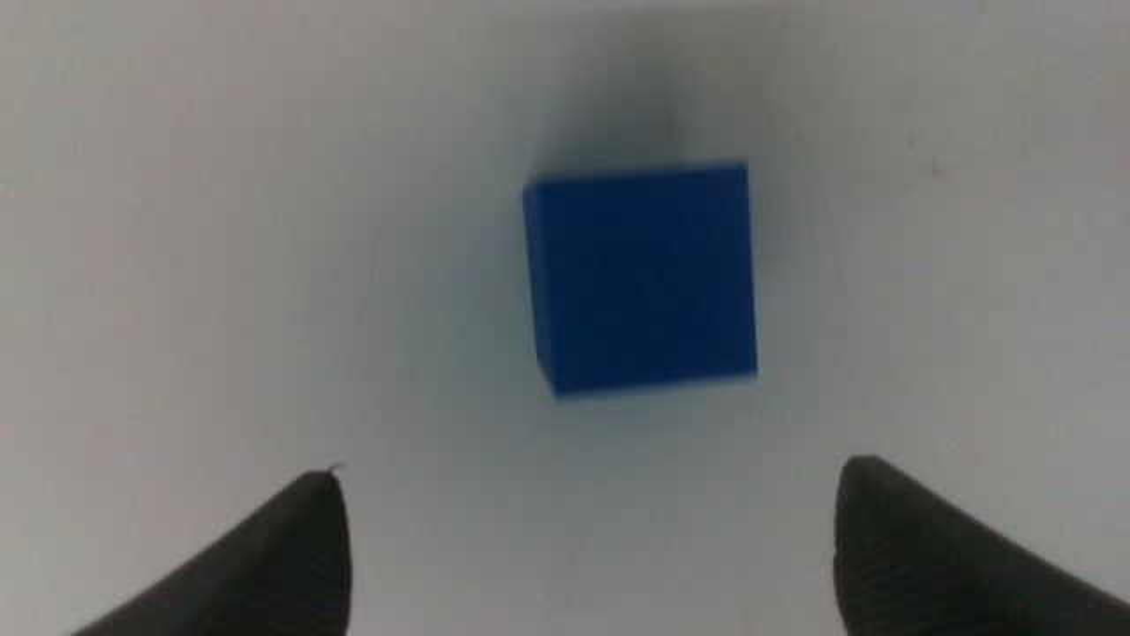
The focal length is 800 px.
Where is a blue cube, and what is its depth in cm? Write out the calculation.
Pixel: (645, 278)
Edge pixels: (634, 171), (651, 386)
Apparent size = √((651 - 634)² + (386 - 171)²) = 216 px
Actual size ≈ 5.0 cm
Distance from the camera = focal length · actual size / apparent size = 800 · 5.0 / 216 = 18.5 cm
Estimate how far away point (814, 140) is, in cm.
23.8
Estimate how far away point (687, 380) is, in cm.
18.9
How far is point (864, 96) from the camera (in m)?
0.238
